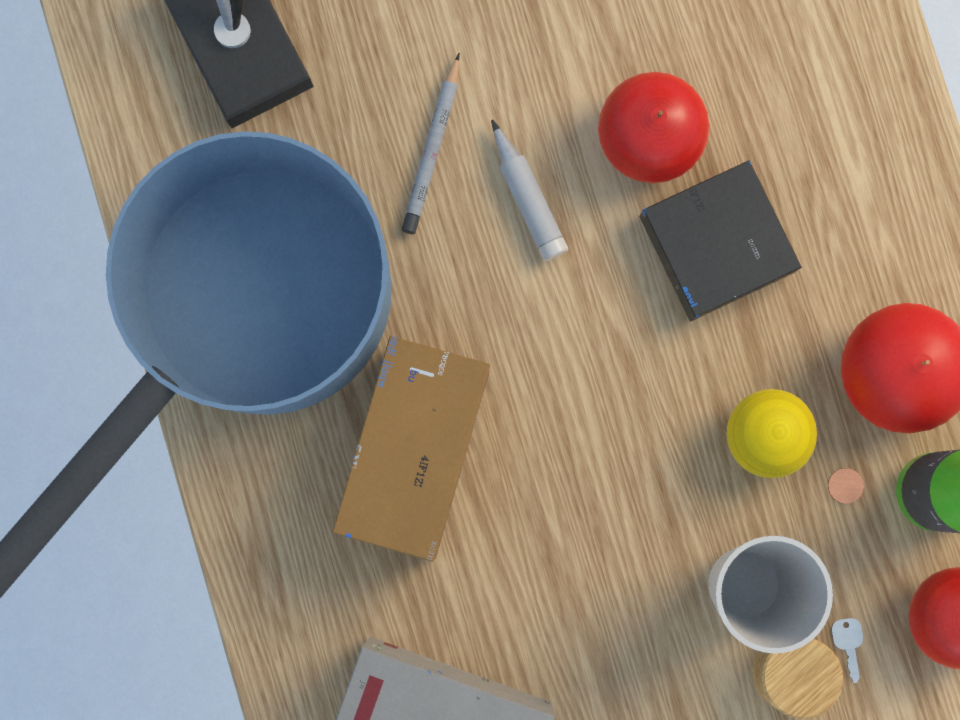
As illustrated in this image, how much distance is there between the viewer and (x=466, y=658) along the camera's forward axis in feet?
3.52

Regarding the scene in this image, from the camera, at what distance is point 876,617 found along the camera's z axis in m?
1.08

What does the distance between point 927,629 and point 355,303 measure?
1.371ft

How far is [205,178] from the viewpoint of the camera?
107.7 centimetres

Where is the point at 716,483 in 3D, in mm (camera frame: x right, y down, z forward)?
(155, 81, 1083)

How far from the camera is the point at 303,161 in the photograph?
41.24 inches

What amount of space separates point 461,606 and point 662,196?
0.30 meters

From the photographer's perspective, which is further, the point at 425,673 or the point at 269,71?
the point at 269,71

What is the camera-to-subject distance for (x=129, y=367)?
195.4 cm

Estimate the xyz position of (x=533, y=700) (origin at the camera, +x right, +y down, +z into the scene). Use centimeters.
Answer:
(3.4, 21.4, 104.4)

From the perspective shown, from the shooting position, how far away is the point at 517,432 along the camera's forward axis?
108.6 centimetres

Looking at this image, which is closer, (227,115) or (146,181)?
(146,181)

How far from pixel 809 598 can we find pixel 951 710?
14.9 cm

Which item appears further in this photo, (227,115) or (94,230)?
(94,230)

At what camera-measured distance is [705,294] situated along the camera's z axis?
106.5 cm

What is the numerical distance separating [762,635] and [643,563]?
0.10 m

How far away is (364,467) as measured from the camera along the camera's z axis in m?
1.01
